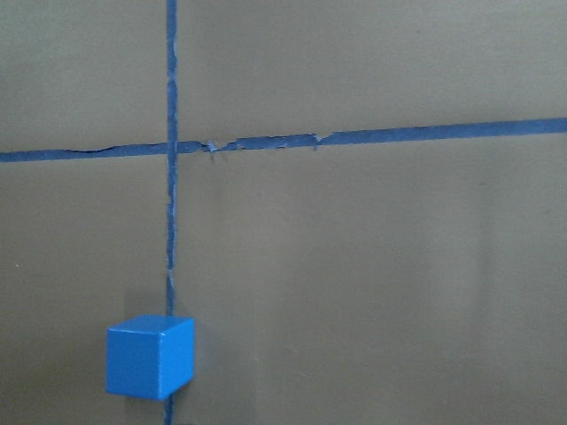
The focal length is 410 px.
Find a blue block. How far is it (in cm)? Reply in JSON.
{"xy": [148, 347], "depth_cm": 29.8}
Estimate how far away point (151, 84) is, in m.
0.36
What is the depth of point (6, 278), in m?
0.40
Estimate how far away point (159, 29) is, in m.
0.36
